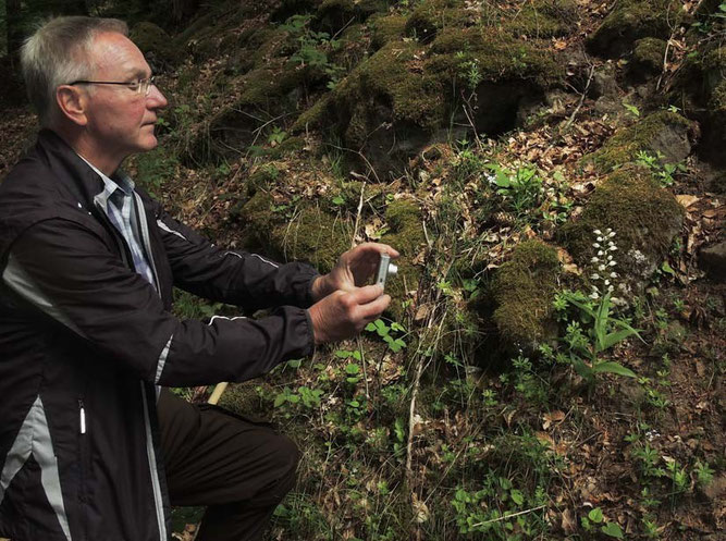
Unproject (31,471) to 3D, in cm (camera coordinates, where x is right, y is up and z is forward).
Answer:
(-115, -70, 202)

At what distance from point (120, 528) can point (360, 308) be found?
3.88 ft

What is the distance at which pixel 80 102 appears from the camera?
7.55ft

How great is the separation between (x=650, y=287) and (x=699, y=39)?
7.44 feet

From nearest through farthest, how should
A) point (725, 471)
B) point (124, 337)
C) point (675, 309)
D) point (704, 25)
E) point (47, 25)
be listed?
1. point (124, 337)
2. point (47, 25)
3. point (725, 471)
4. point (675, 309)
5. point (704, 25)

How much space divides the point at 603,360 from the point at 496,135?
92.2 inches

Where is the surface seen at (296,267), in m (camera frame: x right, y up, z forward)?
(-0.33, 0.02, 2.87)

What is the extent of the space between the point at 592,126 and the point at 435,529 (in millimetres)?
3192

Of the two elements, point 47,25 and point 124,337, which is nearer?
point 124,337

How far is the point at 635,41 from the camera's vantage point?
4.83 metres

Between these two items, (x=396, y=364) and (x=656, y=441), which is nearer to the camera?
(x=656, y=441)

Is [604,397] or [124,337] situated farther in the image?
[604,397]

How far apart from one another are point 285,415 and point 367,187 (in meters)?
2.00

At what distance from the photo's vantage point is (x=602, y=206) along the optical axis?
379 centimetres

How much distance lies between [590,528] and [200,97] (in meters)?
6.58

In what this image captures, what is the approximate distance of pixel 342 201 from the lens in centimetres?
471

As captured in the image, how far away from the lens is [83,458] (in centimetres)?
203

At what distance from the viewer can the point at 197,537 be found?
9.41ft

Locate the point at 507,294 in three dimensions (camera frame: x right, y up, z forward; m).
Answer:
(0.90, -0.15, 3.60)

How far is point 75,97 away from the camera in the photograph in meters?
2.30

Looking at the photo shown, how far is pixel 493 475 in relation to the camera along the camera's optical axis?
3207 millimetres

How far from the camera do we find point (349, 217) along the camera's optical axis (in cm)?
465

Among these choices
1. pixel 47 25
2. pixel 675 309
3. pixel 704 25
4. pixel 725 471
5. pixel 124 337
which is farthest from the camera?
pixel 704 25
